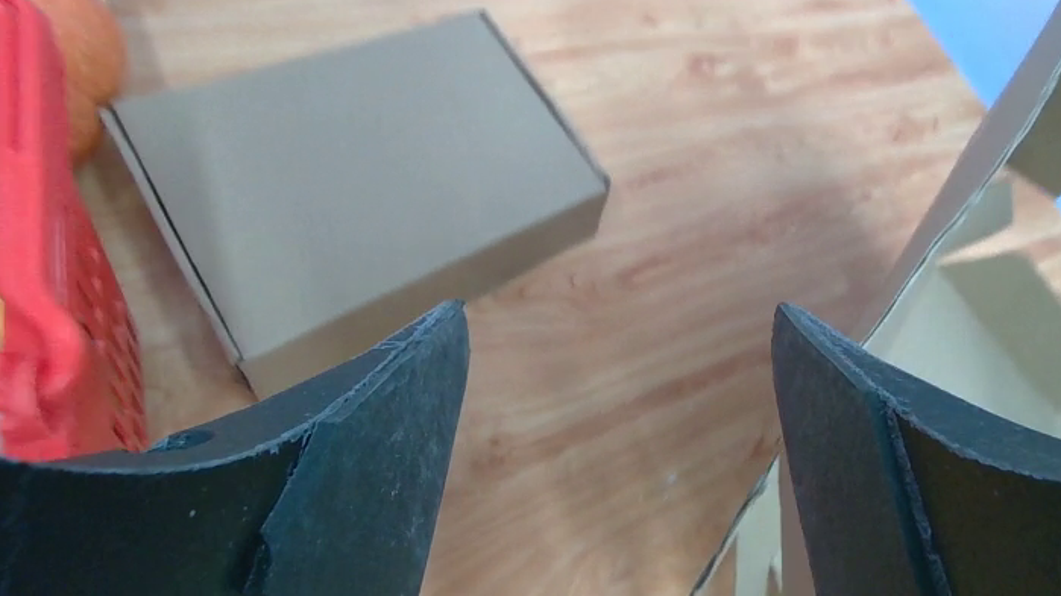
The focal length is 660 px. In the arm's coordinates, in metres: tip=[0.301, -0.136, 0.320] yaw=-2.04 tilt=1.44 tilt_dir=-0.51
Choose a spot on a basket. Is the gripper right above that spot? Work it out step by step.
Basket: at (61, 369)
Where the gripper would land: (472, 515)
Error right in the image ~ -0.132 m
Error up in the image ~ -0.005 m, ignoring height (the point only appears above the landing spot because of the viewpoint)
Image right, in the arm's axes = (cos(yaw), sin(yaw)) = (cos(-2.04), sin(-2.04)) = (-0.452, -0.892)
Image up, in the arm's axes = (-sin(yaw), cos(yaw)) = (0.892, -0.452)
Move = error right * image right + error up * image up = -0.132 * (-0.452, -0.892) + (-0.005) * (0.892, -0.452) = (0.055, 0.120) m
Goal = tip + move = (0.301, -0.136) + (0.055, 0.120) = (0.356, -0.016) m
Length of the move = sqrt(0.055**2 + 0.120**2) = 0.132 m
Lined up (within 0.02 m)? 0.132 >= 0.02, so no
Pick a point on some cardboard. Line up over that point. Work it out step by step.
Cardboard: at (365, 178)
Where the gripper would land: (472, 515)
Error right in the image ~ -0.099 m
Error up in the image ~ 0.186 m
Image right, in the arm's axes = (cos(yaw), sin(yaw)) = (cos(-2.04), sin(-2.04)) = (-0.452, -0.892)
Image up, in the arm's axes = (-sin(yaw), cos(yaw)) = (0.892, -0.452)
Move = error right * image right + error up * image up = -0.099 * (-0.452, -0.892) + 0.186 * (0.892, -0.452) = (0.211, 0.004) m
Goal = tip + move = (0.301, -0.136) + (0.211, 0.004) = (0.512, -0.132) m
Length of the move = sqrt(0.211**2 + 0.004**2) = 0.211 m
Lined up to begin with (within 0.02 m)? 0.211 >= 0.02, so no
